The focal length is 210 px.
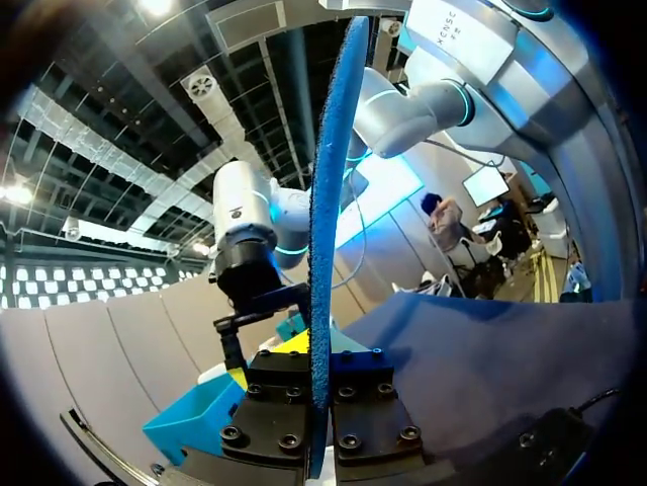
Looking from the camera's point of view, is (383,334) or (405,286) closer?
(383,334)

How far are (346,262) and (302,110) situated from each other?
5.200 metres

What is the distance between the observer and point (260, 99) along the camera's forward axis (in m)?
4.770

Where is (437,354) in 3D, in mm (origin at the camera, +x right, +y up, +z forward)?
(231, -213, 344)

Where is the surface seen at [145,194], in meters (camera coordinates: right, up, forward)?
(-5.094, 1.535, 4.464)

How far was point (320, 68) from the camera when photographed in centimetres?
439.9

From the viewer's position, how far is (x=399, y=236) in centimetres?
209.2

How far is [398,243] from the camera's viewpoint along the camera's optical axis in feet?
6.871

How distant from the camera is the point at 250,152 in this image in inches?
226.05

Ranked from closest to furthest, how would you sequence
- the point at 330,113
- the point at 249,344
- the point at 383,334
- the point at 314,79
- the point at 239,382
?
the point at 330,113 < the point at 239,382 < the point at 383,334 < the point at 249,344 < the point at 314,79

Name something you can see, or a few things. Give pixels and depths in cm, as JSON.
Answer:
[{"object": "insole", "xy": [329, 203], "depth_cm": 6.0}]

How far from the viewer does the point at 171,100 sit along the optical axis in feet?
10.507

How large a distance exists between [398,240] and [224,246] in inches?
80.32

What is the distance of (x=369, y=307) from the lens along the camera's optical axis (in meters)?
2.204

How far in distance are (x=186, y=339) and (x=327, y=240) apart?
8.606ft

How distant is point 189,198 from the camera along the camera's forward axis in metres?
5.641

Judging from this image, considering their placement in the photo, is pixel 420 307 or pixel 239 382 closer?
pixel 239 382

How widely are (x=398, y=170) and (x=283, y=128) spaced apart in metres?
5.446
